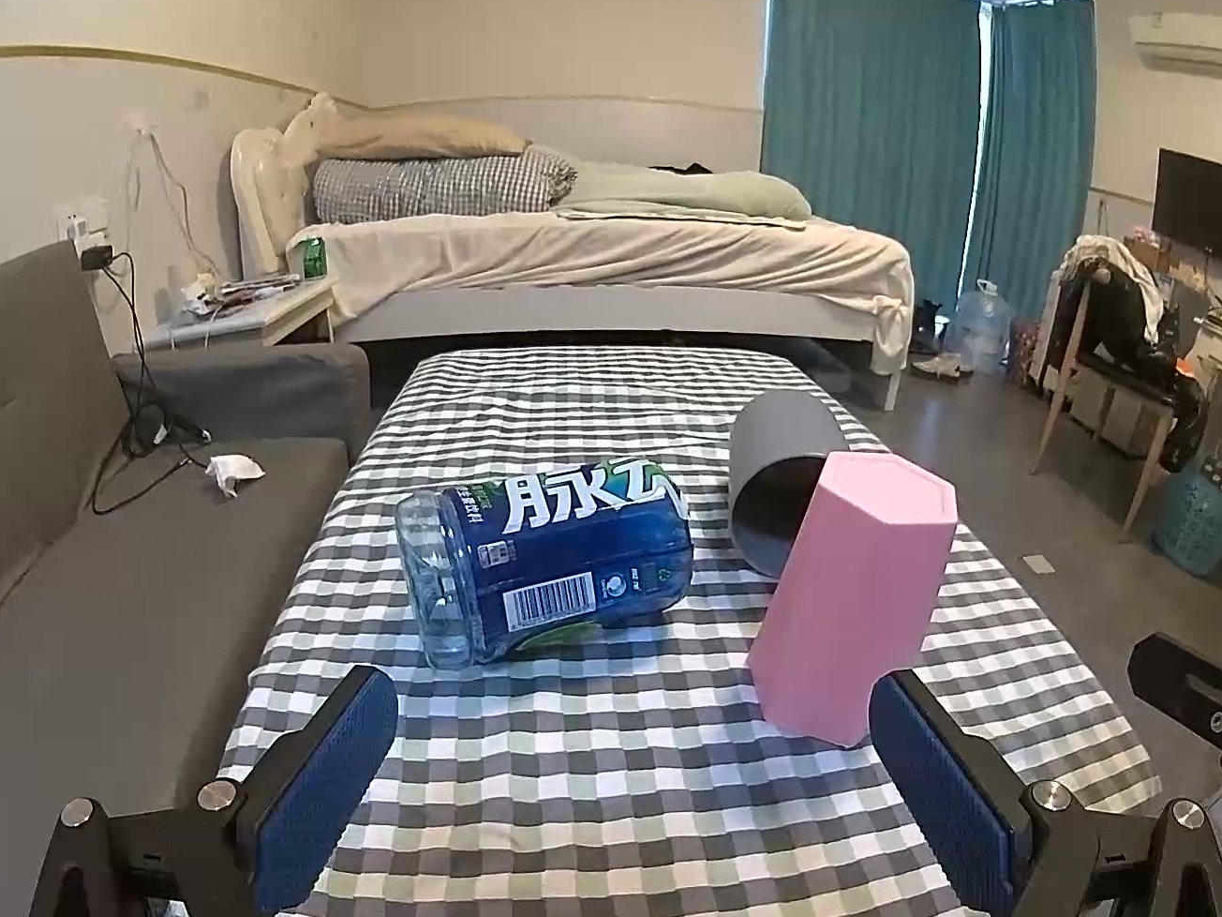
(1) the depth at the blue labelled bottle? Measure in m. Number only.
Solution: 0.199
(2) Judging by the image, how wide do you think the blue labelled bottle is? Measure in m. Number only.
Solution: 0.061
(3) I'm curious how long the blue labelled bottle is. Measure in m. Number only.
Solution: 0.107
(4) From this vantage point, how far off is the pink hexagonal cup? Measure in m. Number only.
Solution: 0.169
